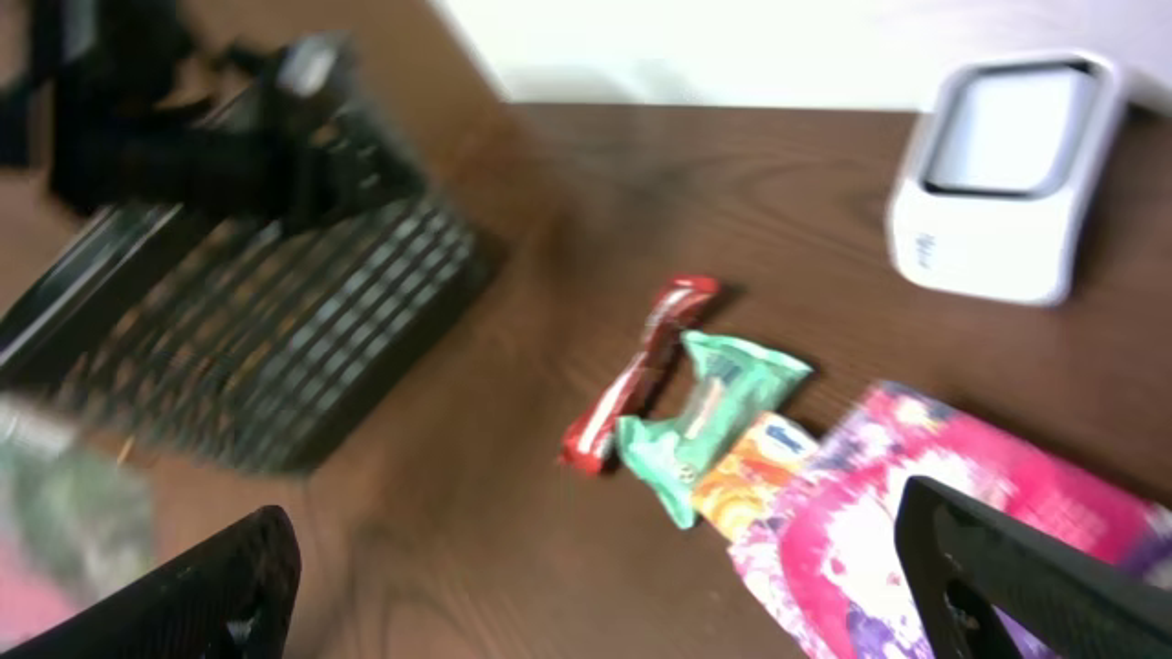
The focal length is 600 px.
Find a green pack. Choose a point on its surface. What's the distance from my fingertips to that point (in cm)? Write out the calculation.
Where the fingertips would meet: at (579, 545), depth ≈ 9.5 cm
Green pack: at (746, 374), depth ≈ 37.2 cm
Forward = object depth - fingertip depth = 37.2 - 9.5 = 27.7 cm
Right of the fingertips ≈ 10.4 cm
Down from the fingertips ≈ -0.5 cm
Straight-line distance = sqrt(forward^2 + right^2 + down^2) = sqrt(27.7^2 + 10.4^2 + (-0.5)^2) = 29.6 cm
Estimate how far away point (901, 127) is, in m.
0.472
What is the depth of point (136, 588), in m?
0.068
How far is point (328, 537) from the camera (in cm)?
55.6
